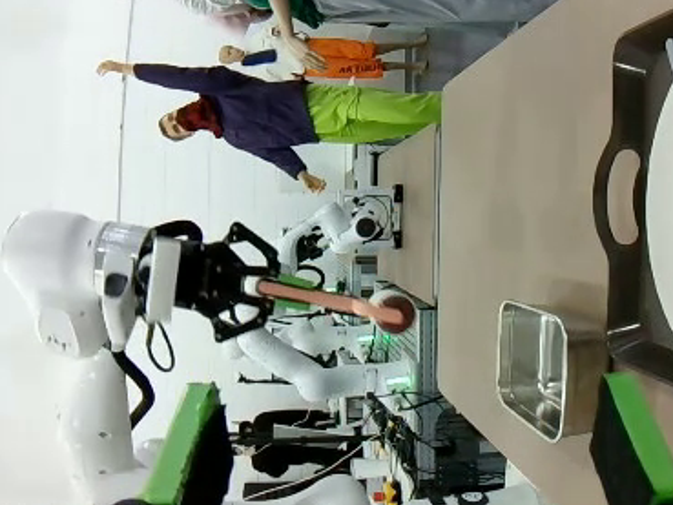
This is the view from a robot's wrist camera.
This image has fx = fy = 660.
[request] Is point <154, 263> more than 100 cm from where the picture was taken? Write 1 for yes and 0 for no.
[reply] 0
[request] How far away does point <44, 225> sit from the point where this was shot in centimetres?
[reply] Approx. 68.2 cm.
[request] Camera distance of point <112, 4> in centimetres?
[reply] Approx. 450.0 cm.
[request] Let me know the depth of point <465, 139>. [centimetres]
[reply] Approx. 108.9 cm.
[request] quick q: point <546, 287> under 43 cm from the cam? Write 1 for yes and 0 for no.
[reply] 0
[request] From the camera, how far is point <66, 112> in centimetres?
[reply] Approx. 447.6 cm.
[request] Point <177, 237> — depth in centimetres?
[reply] Approx. 64.3 cm.
